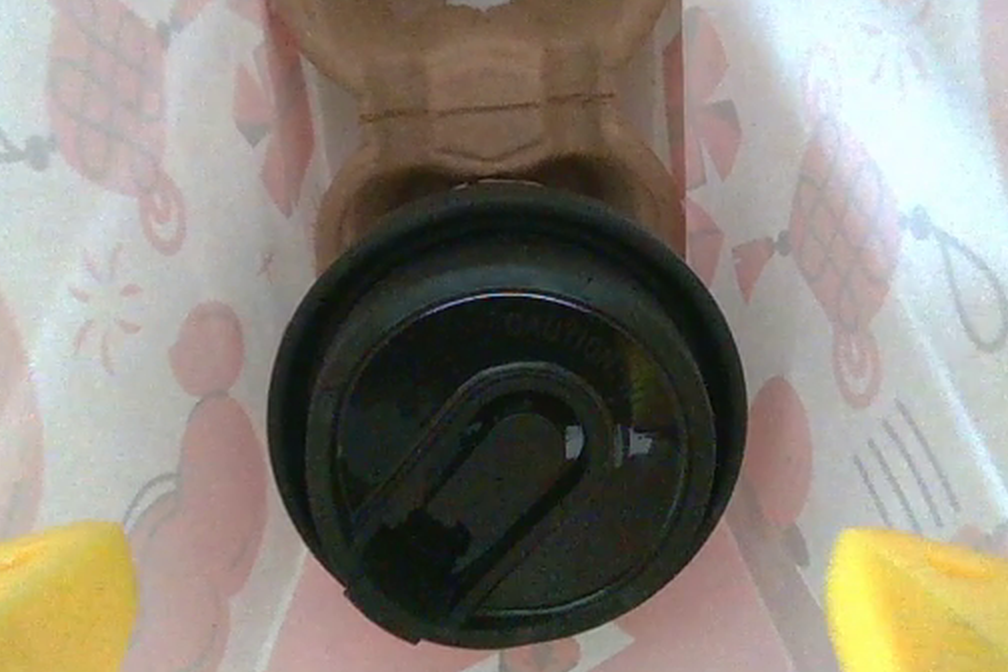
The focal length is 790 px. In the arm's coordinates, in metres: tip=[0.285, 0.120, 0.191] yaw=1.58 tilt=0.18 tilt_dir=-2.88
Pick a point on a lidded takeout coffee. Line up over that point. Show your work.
Lidded takeout coffee: at (507, 465)
Where the gripper would land: (492, 420)
Error right in the picture: about 0.002 m
Error up in the picture: about -0.008 m
Picture right, in the arm's axes = (cos(yaw), sin(yaw)) = (cos(1.58), sin(1.58)) = (-0.009, 1.000)
Picture up, in the arm's axes = (-sin(yaw), cos(yaw)) = (-1.000, -0.009)
Move = error right * picture right + error up * picture up = 0.002 * (-0.009, 1.000) + (-0.008) * (-1.000, -0.009) = (0.008, 0.002) m
Goal = tip + move = (0.285, 0.120) + (0.008, 0.002) = (0.293, 0.122) m
Distance to move = sqrt(0.008^2 + 0.002^2) = 0.008 m
Lined up to begin with (within 0.02 m)? 0.008 < 0.02, so yes
